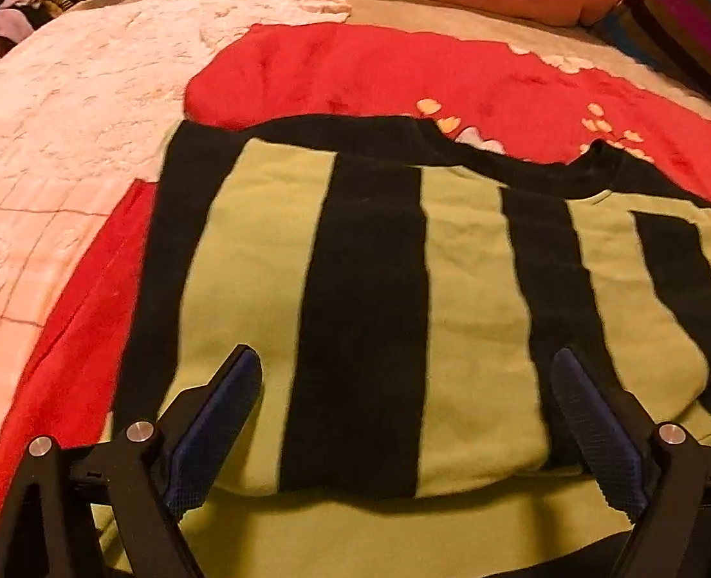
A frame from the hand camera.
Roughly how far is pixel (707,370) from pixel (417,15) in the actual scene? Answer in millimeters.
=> around 579mm
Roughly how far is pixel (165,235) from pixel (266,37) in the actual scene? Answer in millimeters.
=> around 255mm
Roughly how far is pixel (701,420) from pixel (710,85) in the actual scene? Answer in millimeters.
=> around 737mm
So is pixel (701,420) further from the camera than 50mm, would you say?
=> yes
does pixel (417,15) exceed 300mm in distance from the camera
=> yes
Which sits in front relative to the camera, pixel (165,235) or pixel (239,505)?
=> pixel (239,505)
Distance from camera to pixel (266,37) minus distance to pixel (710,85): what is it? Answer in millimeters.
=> around -141mm
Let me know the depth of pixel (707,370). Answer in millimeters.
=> around 116mm
